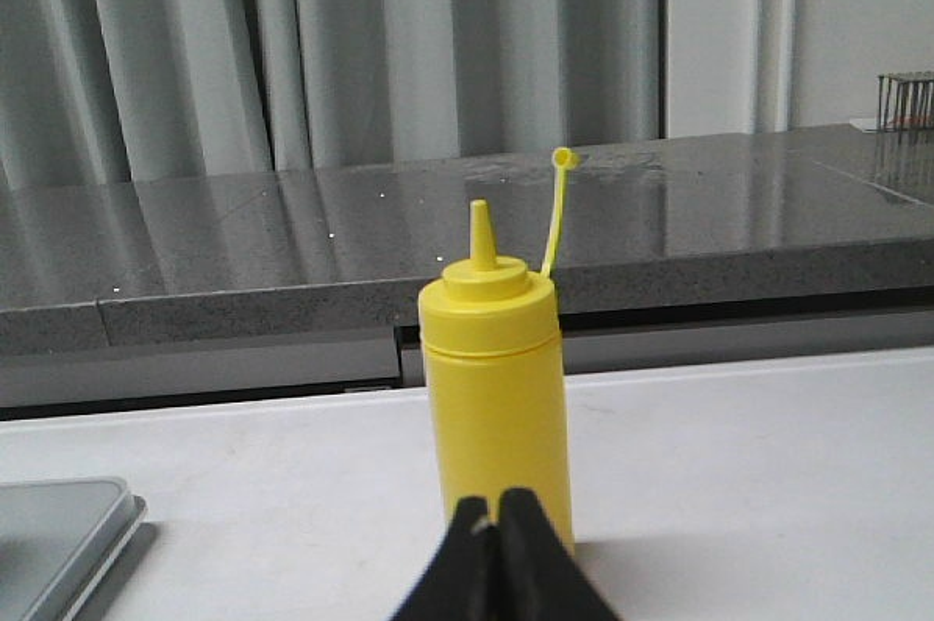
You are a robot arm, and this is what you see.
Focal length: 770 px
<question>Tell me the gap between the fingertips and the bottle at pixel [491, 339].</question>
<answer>I'd put it at 20.0 cm.</answer>
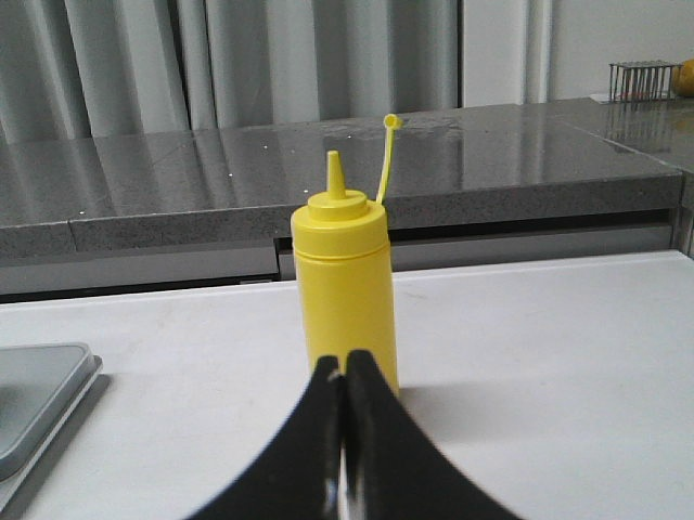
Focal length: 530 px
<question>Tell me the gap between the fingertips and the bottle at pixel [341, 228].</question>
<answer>I'd put it at 20.0 cm.</answer>
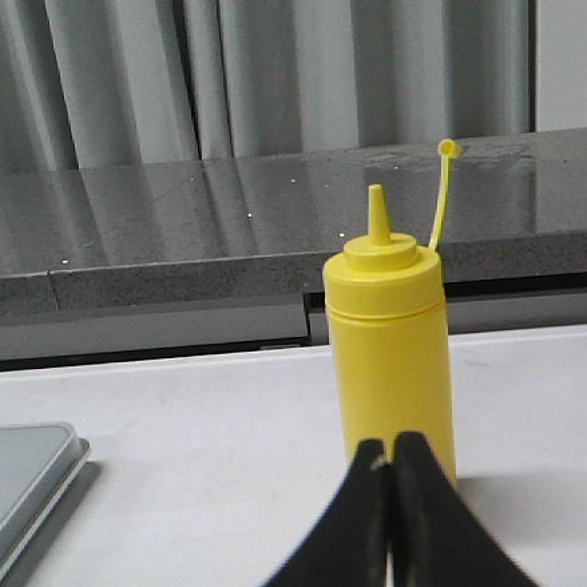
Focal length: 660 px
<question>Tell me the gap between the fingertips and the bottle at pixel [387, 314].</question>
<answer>I'd put it at 20.0 cm.</answer>
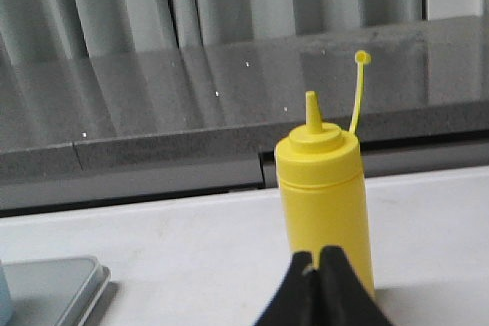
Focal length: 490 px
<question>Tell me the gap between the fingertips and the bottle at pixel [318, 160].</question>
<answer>I'd put it at 21.0 cm.</answer>
